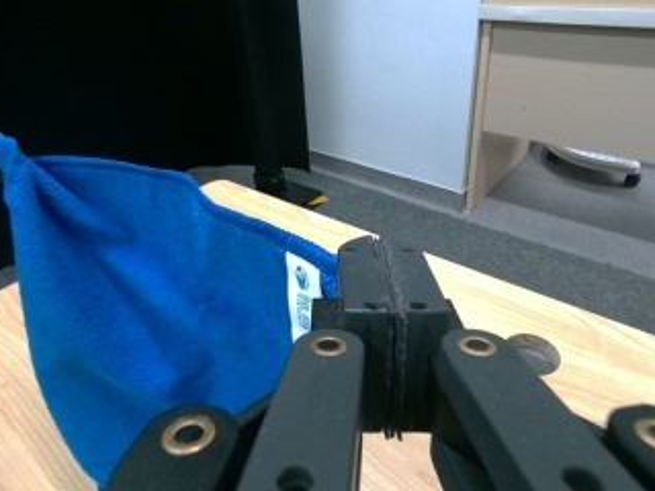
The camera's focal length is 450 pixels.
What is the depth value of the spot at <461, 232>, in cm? around 156.6 centimetres
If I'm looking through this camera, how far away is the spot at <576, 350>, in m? around 0.402 metres
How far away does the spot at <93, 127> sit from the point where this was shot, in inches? around 57.4 inches
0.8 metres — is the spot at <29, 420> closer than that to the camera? yep
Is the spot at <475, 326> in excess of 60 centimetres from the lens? nope
